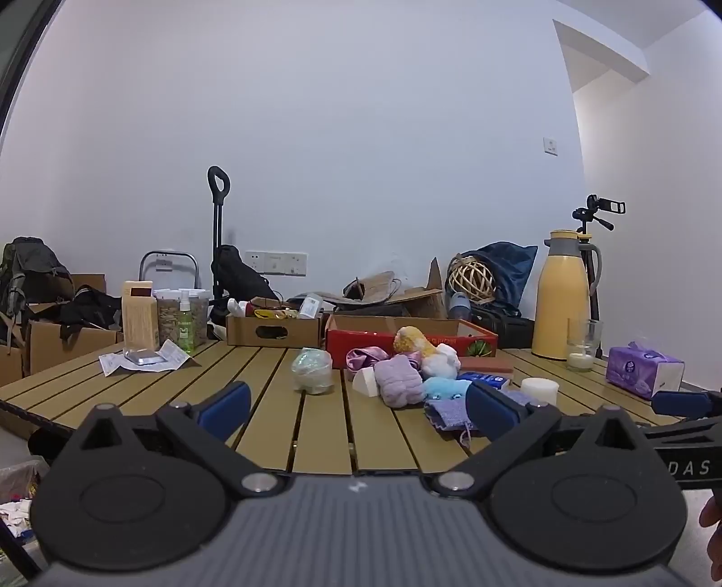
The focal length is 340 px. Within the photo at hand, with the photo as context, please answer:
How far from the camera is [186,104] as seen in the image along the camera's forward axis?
1.216 m

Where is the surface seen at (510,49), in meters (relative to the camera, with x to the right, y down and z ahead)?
(0.826, -1.377, 1.320)

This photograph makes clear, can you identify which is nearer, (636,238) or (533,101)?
(533,101)

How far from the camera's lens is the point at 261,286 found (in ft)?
3.661

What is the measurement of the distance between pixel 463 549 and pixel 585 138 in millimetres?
3161

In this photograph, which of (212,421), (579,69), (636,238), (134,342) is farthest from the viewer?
(579,69)

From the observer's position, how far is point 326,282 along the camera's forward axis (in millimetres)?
1352

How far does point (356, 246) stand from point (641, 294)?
1668mm

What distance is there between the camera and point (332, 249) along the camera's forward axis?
1.343 meters

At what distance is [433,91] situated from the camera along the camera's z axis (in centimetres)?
131.8

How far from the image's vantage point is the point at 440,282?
104.2 cm

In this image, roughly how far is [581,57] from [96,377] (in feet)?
11.372

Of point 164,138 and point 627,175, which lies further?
point 627,175

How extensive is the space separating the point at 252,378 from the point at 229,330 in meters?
0.250

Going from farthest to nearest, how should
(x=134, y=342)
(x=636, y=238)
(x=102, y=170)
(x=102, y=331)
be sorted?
(x=636, y=238)
(x=102, y=170)
(x=102, y=331)
(x=134, y=342)

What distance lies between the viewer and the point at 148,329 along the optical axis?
0.596 m

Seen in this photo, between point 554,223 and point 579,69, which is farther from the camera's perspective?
point 579,69

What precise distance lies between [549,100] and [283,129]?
1396 millimetres

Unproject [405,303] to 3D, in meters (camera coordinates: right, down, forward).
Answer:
(0.138, 0.007, 1.004)

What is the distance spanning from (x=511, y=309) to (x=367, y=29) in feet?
4.829

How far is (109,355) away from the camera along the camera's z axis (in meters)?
0.523

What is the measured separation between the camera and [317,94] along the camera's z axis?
1.276m

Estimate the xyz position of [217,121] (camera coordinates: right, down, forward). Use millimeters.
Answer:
(-626, -797, 1244)
